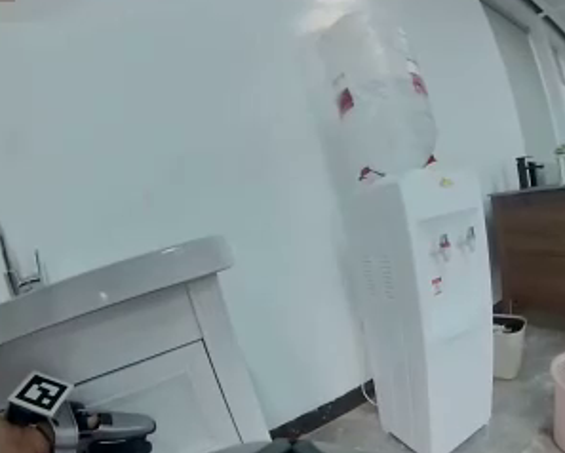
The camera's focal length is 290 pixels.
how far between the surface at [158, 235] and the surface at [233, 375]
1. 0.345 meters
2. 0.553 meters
2
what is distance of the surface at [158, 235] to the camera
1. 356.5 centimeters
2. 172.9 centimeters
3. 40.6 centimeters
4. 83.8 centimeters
4
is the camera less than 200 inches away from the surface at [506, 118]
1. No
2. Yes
2
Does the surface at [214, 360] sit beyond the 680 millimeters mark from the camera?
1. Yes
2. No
2
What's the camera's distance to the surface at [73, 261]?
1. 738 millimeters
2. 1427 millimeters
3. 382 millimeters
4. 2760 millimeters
1
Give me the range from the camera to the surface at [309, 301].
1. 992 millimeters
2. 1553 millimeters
1
